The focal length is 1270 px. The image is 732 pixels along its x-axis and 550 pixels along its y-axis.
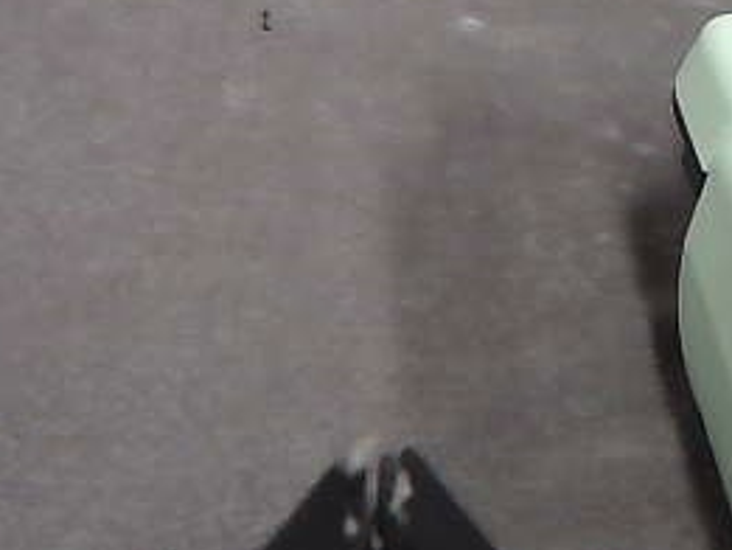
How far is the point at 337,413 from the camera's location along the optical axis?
0.966 feet

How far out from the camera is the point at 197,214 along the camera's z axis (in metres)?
0.351

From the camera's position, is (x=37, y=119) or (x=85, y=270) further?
(x=37, y=119)

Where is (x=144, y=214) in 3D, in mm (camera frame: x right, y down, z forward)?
(-61, -17, 349)

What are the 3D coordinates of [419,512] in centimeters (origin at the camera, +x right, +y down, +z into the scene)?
(0.4, 2.0, 10.7)

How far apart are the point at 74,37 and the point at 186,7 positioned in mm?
45

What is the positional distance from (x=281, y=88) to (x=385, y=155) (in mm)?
50

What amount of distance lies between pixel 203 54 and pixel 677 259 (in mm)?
173

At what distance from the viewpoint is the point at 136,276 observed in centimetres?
32.8

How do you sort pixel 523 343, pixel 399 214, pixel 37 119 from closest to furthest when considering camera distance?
pixel 523 343 < pixel 399 214 < pixel 37 119

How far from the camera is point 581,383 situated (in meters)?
0.309

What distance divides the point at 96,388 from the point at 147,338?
2.1 centimetres

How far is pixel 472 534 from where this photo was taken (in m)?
0.101

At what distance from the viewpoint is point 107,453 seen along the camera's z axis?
279 millimetres

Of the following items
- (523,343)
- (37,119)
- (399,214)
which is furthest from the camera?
(37,119)

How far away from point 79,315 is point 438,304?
9.0 cm

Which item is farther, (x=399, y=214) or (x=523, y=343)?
(x=399, y=214)

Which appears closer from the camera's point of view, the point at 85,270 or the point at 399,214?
the point at 85,270

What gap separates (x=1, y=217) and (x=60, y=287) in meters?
0.036

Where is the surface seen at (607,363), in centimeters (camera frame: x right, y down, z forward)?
(5.9, 2.2, 31.5)

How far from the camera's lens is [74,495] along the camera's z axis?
0.269 metres

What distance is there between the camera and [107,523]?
264 millimetres

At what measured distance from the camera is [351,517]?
106 millimetres
